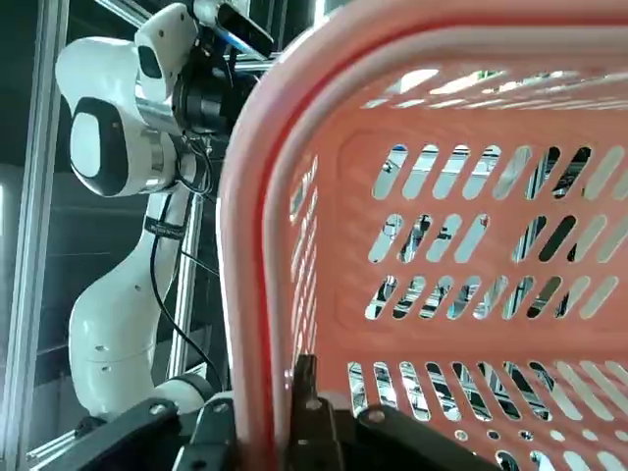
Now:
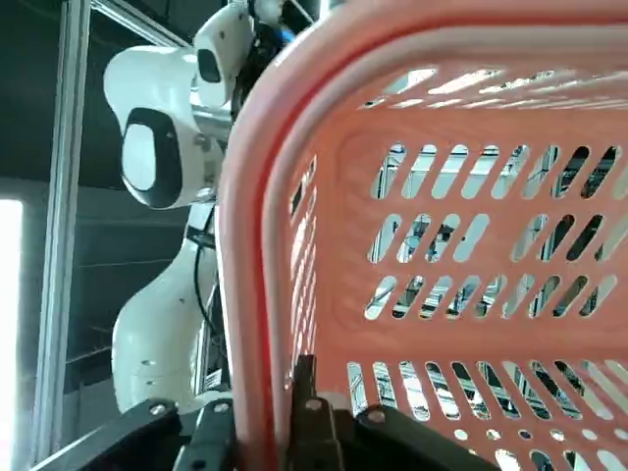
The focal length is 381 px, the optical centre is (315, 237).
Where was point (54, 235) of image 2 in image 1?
[28, 221]
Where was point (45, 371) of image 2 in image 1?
[15, 358]
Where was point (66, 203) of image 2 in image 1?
[41, 189]
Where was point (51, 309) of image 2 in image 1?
[23, 296]
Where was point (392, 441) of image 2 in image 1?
on the gripper
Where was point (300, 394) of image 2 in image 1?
on the gripper
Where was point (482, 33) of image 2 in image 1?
on the gripper
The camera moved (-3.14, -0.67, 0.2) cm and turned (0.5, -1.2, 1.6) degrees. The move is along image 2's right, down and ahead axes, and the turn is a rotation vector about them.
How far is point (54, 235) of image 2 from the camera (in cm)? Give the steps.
In image 1: (28, 221)
Lens distortion: small
Without the rotation = (28, 221) rotated by (-0.5, 1.2, -1.6) degrees = (40, 232)
Disparity in x = 40 - 54 = -14 px
Pixels from centre = 40 - 315 = -275 px
Depth = (focal length * move right - pixels from centre * move ahead) / disparity = (381 * (-3.14) - (-275) * 0.2) / (-14) = (-1196.34 - (-55)) / (-14) = -1141.34 / (-14) = 81.5 cm
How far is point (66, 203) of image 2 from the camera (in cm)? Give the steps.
In image 1: (41, 189)
Lens distortion: small
Without the rotation = (41, 189) rotated by (-0.5, 1.2, -1.6) degrees = (52, 200)
Disparity in x = 52 - 66 = -14 px
Pixels from centre = 52 - 315 = -263 px
Depth = (focal length * move right - pixels from centre * move ahead) / disparity = (381 * (-3.14) - (-263) * 0.2) / (-14) = (-1196.34 - (-52.6)) / (-14) = -1143.74 / (-14) = 81.7 cm
